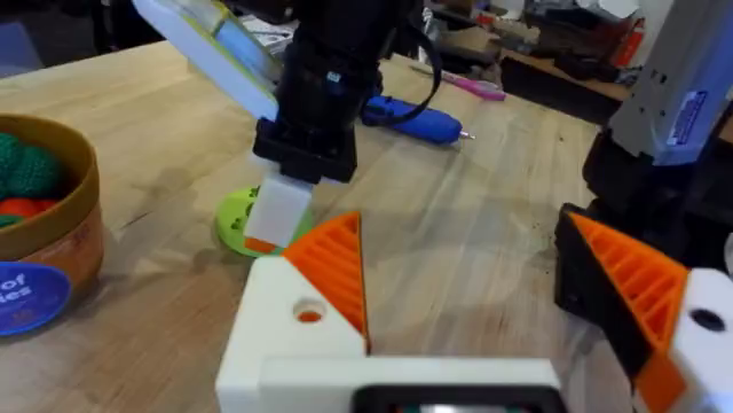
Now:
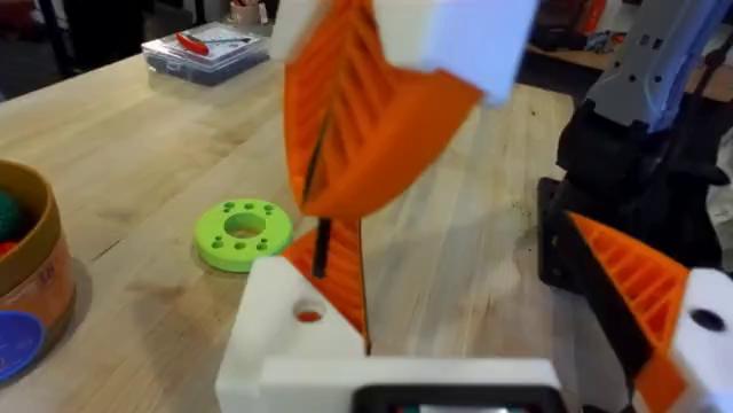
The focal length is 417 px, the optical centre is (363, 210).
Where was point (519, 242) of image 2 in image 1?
[537, 263]
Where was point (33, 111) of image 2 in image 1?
[76, 80]
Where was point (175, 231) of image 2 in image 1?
[201, 210]
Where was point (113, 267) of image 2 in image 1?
[139, 238]
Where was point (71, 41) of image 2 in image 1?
[111, 19]
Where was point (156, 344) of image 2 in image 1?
[174, 317]
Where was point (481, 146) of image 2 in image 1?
[506, 164]
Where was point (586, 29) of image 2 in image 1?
[620, 62]
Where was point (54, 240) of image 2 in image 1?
[93, 202]
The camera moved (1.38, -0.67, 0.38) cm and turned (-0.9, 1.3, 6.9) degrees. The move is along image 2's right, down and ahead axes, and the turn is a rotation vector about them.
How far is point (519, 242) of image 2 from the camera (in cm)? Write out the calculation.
In image 1: (537, 263)
Lens distortion: small
Without the rotation = (537, 263) rotated by (0.9, -1.3, -6.9) degrees = (530, 235)
Disparity in x = 530 - 519 = 11 px
Pixels from centre = 530 - 363 = 167 px
Depth = (focal length · move right - pixels from centre · move ahead) / disparity = (417 · 1.38 - 167 · 0.38) / 11 = (575.46 - 63.46) / 11 = 512 / 11 = 46.5 cm
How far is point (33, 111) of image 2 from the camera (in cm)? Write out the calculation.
In image 1: (76, 80)
Lens distortion: small
Without the rotation = (76, 80) rotated by (0.9, -1.3, -6.9) degrees = (46, 107)
Disparity in x = 46 - 33 = 13 px
Pixels from centre = 46 - 363 = -317 px
Depth = (focal length · move right - pixels from centre · move ahead) / disparity = (417 · 1.38 - (-317) · 0.38) / 13 = (575.46 - (-120.46)) / 13 = 695.92 / 13 = 53.5 cm
